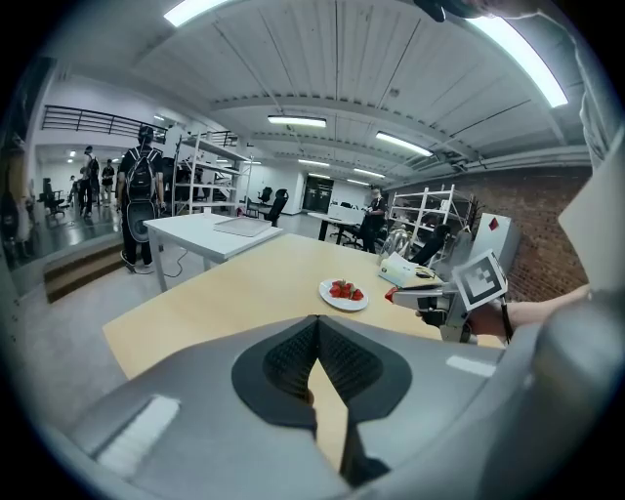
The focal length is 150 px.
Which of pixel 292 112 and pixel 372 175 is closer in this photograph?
pixel 292 112

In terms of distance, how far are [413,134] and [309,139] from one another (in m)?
2.772

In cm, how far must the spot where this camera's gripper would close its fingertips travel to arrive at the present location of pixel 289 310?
25.1

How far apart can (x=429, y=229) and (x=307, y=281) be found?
11.732 feet

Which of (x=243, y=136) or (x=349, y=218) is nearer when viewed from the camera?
(x=349, y=218)

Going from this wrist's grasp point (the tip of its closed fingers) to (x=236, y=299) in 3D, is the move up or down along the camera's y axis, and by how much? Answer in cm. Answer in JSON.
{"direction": "down", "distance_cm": 7.5}

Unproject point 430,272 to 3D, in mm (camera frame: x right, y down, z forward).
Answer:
(701, 161, 751)

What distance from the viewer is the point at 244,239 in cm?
69.3

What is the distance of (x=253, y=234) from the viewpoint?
76.5 cm

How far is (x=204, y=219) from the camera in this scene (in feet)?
3.008

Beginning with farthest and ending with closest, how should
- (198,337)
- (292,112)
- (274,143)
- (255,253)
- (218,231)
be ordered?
(274,143) → (292,112) → (218,231) → (255,253) → (198,337)

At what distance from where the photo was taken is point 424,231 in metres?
3.367

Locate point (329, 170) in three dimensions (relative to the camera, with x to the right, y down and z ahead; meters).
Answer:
(0.511, -2.544, 4.585)

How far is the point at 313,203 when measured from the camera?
16.337 feet

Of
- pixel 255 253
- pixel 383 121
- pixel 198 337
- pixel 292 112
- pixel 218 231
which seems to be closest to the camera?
pixel 198 337

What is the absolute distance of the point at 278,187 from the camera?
4.797 meters

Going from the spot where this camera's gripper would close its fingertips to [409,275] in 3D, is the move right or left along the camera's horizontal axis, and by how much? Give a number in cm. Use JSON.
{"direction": "right", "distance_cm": 36.2}

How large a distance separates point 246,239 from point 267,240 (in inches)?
5.50

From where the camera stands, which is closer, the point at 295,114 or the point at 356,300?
the point at 356,300

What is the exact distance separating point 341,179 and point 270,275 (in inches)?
193.77

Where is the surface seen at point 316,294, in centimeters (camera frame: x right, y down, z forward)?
(0.8, 13.9, 41.3)

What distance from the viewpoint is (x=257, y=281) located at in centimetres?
40.9

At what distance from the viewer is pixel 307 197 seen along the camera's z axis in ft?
16.133

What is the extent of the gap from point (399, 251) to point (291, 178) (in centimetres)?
481.4

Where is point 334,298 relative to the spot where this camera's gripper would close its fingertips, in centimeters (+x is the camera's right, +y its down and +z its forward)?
(4.8, 9.1, 28.5)

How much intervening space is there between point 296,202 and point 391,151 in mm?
3328

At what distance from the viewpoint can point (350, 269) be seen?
24.67 inches
